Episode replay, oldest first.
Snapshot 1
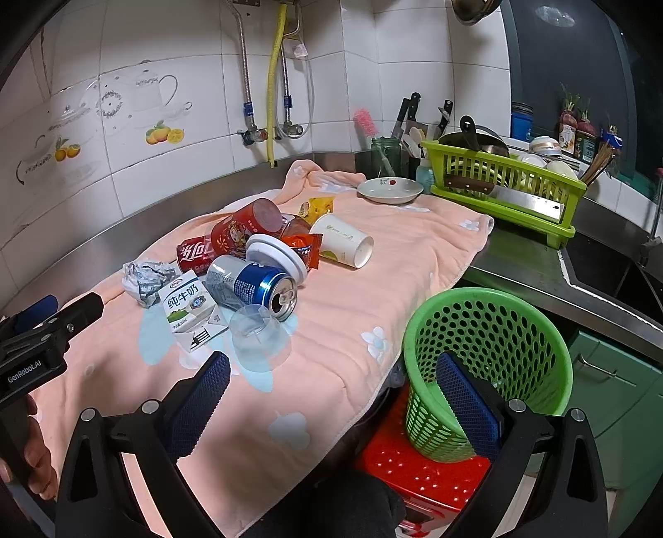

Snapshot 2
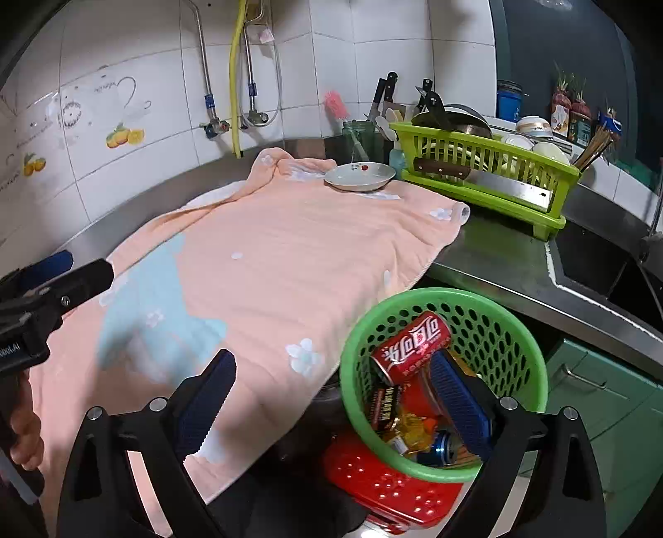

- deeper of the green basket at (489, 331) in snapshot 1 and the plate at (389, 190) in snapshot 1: The plate.
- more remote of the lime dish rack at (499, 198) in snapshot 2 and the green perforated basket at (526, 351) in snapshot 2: The lime dish rack.
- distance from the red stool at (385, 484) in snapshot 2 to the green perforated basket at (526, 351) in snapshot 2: 327 mm.
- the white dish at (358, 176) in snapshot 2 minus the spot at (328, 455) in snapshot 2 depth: 252 mm.
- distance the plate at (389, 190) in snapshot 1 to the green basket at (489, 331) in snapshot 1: 482 mm.
